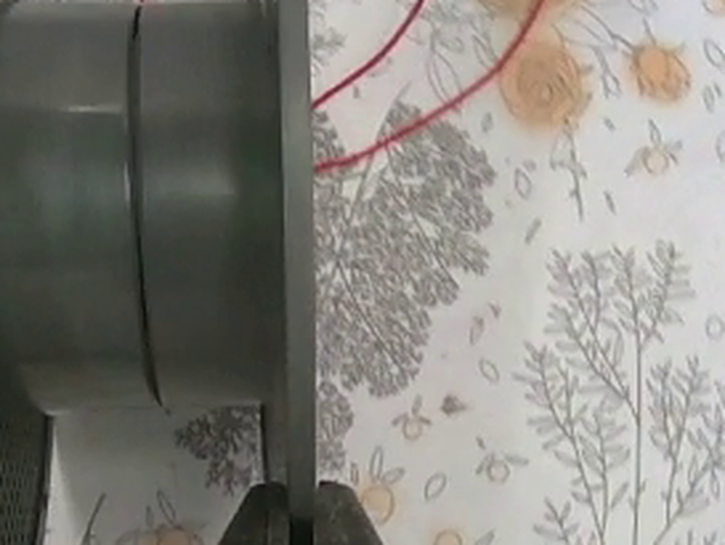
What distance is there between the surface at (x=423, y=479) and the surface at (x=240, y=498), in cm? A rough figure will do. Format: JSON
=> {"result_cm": 5}
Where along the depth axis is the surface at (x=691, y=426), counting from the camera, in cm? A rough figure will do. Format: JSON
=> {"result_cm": 32}
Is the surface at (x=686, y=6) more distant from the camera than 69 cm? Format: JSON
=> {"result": false}
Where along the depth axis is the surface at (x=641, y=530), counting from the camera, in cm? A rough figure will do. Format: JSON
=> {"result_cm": 31}
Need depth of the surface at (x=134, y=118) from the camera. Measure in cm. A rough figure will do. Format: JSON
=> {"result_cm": 18}
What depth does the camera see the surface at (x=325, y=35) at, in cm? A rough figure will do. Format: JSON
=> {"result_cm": 33}
